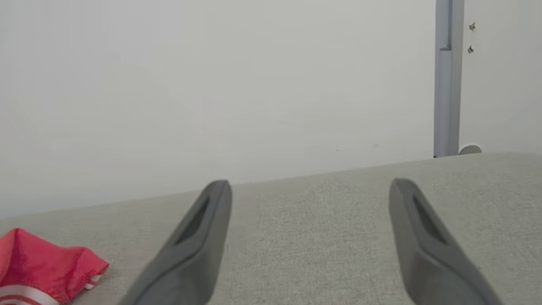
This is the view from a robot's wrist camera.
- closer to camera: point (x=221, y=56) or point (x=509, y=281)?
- Point (x=509, y=281)
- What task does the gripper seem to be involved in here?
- It may be getting ready to pick up or move a piece of fabric, though nothing is held between its fingers yet.
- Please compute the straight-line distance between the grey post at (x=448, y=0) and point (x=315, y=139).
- 30.8 centimeters
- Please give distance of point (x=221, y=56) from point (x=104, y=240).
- 30.1 centimeters
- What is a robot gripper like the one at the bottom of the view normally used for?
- It is normally used for grasping, holding and moving objects.
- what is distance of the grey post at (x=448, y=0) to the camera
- 58.2 centimeters
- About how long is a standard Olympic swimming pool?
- 50 metres
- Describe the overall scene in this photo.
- Two grey gripper fingers reach over a flat, grey, fabric-like surface, with a red and white cloth at the lower left. Behind the surface is a plain pale backdrop, with a grey vertical post towards the right.
